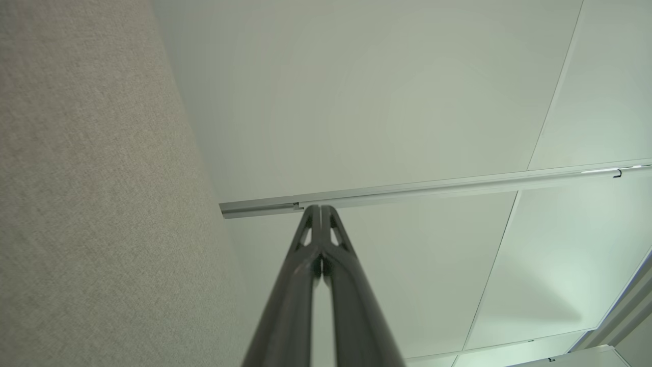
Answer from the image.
Comparing the spot at (426,57) and the spot at (54,295), the smaller distance from the camera belongs to the spot at (54,295).
By my estimate, the spot at (556,50) is 26.1in from the camera.
Looking through the camera, the spot at (590,270) is about 47.4in away.
Measured point to point, the spot at (556,50) and the spot at (463,57) are 11.3in apart.
The actual distance between the spot at (54,295) and the spot at (426,57) is close to 30.6in.
The camera is separated from the spot at (463,57) by 25.6in.
The depth of the spot at (270,96) is 25.2in.
The spot at (472,44) appears at a camera distance of 25.0in.
